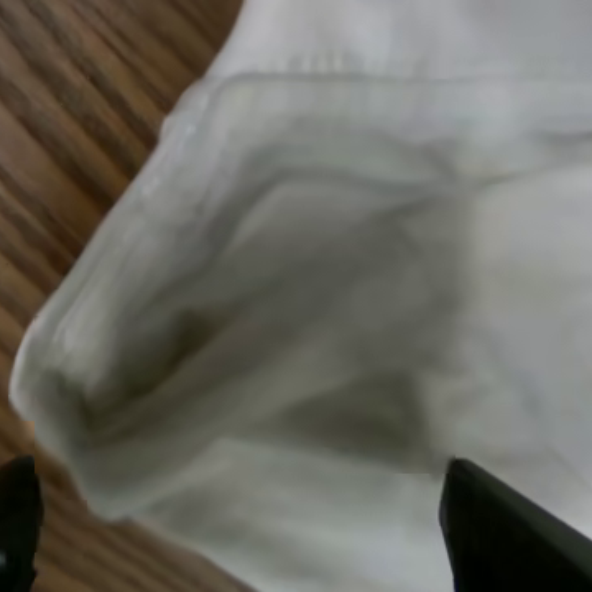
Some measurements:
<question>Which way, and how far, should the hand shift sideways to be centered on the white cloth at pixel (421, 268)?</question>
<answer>right 0.031 metres</answer>
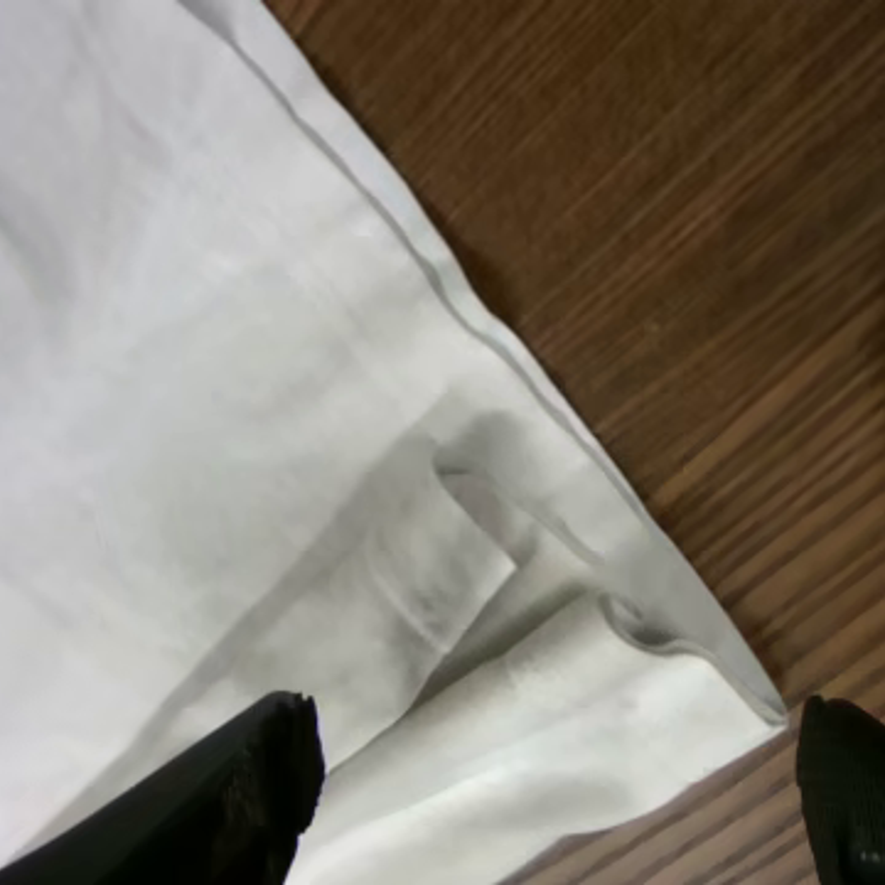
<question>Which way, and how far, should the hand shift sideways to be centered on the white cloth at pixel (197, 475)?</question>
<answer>left 0.087 metres</answer>
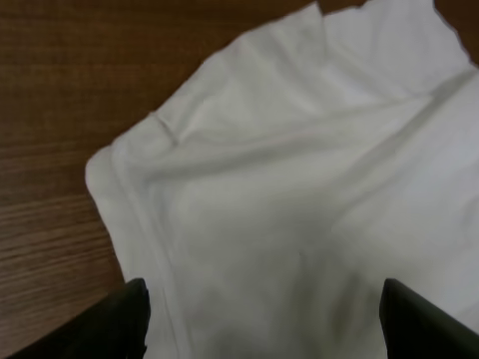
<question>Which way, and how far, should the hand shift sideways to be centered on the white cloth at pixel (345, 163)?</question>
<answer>right 0.049 metres</answer>
